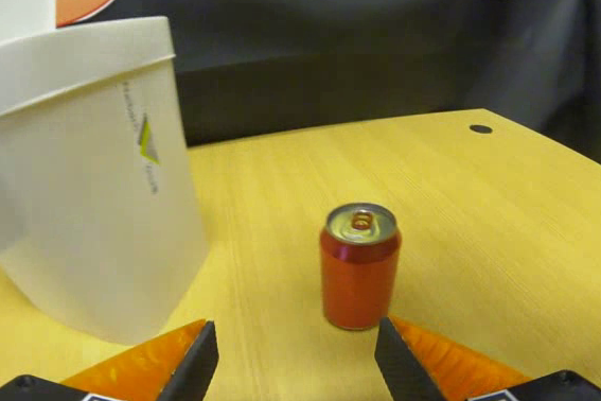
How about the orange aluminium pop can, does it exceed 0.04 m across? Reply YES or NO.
YES
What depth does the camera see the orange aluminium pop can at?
0.229 m
